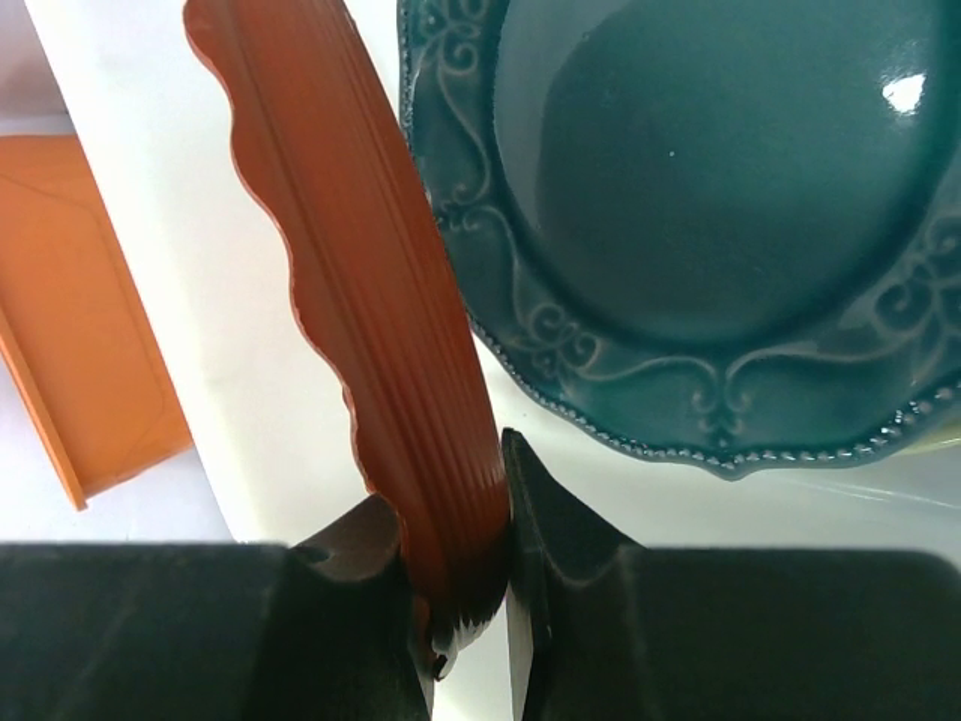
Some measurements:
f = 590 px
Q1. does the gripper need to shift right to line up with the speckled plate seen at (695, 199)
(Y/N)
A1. Y.

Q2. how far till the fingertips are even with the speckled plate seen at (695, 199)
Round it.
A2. 6 centimetres or so.

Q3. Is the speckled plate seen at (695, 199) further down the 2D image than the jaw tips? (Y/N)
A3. N.

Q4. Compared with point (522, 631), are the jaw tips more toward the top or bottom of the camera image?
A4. The jaw tips are closer to the top edge than point (522, 631).

